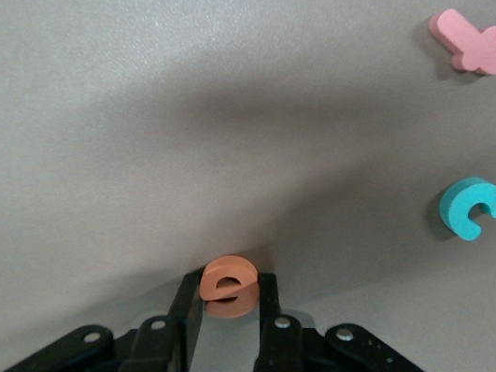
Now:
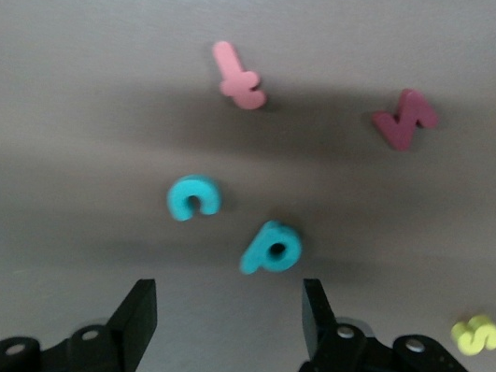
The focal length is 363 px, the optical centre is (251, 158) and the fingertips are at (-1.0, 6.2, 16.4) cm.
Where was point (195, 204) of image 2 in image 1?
[481, 211]
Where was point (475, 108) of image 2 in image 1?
out of view
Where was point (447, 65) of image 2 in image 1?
out of view
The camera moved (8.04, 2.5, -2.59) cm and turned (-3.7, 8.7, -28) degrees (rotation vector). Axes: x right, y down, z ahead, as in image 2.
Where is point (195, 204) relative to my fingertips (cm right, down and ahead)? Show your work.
In image 1: (481, 211)
Lens distortion: small
Corrected for the turn = (481, 211) rotated by (3.7, -8.7, 28) degrees = (369, 266)
Parallax in x = 369 − 195 = 174 px
Pixels from centre = 369 − 251 = 118 px
Depth = (focal length × move right − pixels from centre × move ahead) ÷ parallax = (363 × 8.04 − 118 × (-2.59)) ÷ 174 = (2918.52 − (-305.62)) ÷ 174 = 3224.14 ÷ 174 = 18.5 cm
Right of the camera = (x − centre x) × depth ÷ focal length = (195 − 251) × 18.5 ÷ 363 = -2.9 cm
Down from the camera = (y − centre y) × depth ÷ focal length = (204 − 158) × 18.5 ÷ 363 = 2.3 cm
From the fingertips = (right, down, depth) − fingertips = (-2.9, 2.3, 18.5) − (-1.0, 6.2, 16.4) = (-1.9, -3.9, 2.1) cm
Between the fingers? no
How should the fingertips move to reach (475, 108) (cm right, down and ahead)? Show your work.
In image 1: out of view, so can't triangulate
Depth ≈ 17.9 cm
Right of the camera ≈ 11.2 cm
Down from the camera ≈ -2.5 cm
From the fingertips = (right, down, depth) − fingertips = (11.2, -2.5, 17.9) − (-1.0, 6.2, 16.4) = (12.2, -8.7, 1.5) cm
Between the fingers? no
